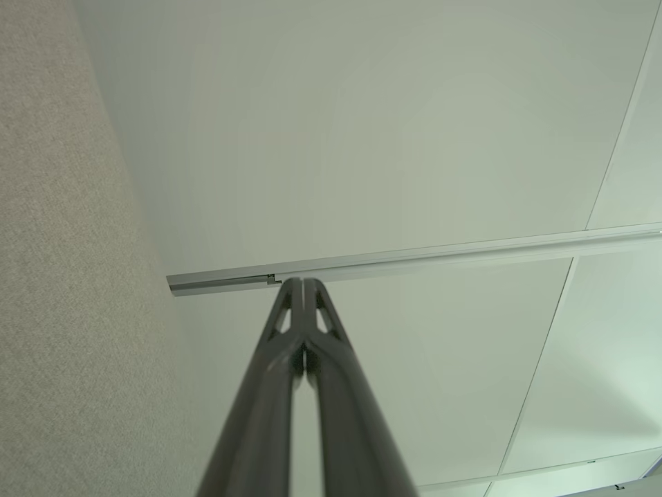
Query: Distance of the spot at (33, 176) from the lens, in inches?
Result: Roughly 7.9 inches.
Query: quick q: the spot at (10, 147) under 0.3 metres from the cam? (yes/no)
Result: Yes.
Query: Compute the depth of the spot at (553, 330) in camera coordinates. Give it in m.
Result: About 0.926 metres.
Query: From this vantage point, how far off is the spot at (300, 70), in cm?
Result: Maybe 55.8 centimetres.
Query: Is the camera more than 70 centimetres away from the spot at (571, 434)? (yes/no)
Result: Yes.
